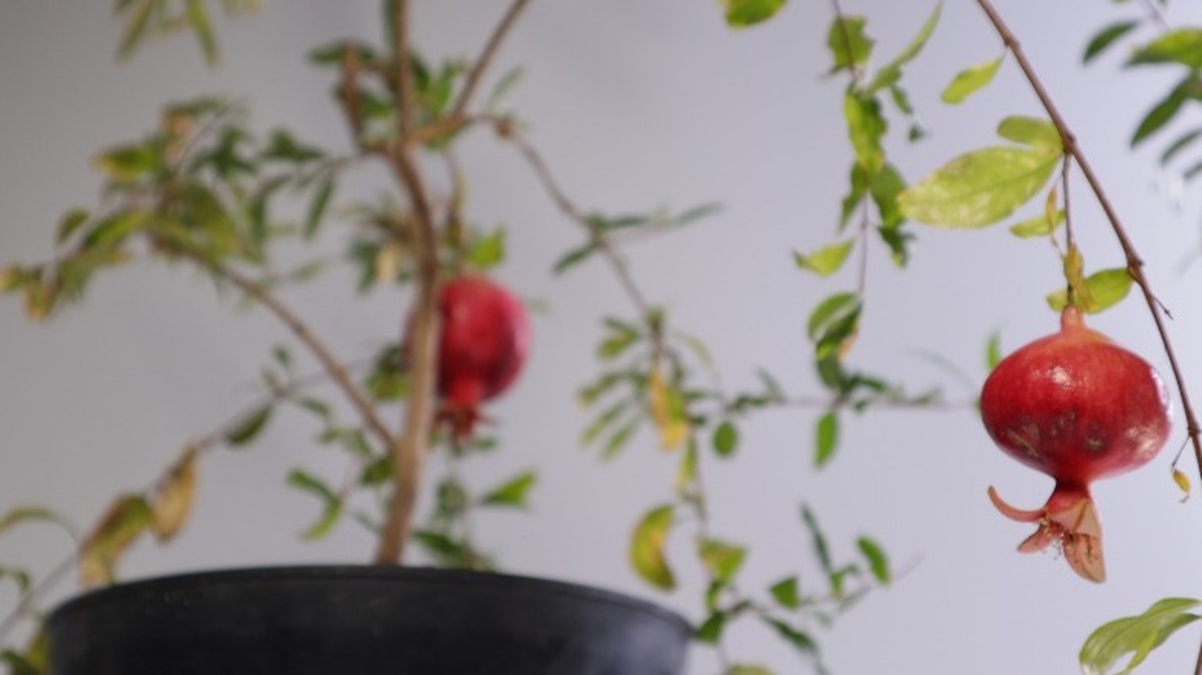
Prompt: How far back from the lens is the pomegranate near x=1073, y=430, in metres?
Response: Approximately 0.464 metres

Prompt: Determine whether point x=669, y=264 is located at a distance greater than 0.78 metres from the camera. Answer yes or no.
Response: Yes

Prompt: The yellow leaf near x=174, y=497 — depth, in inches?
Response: Approximately 28.7 inches

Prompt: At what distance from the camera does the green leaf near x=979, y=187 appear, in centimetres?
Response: Approximately 50.2 centimetres

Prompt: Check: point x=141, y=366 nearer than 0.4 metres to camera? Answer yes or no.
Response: No

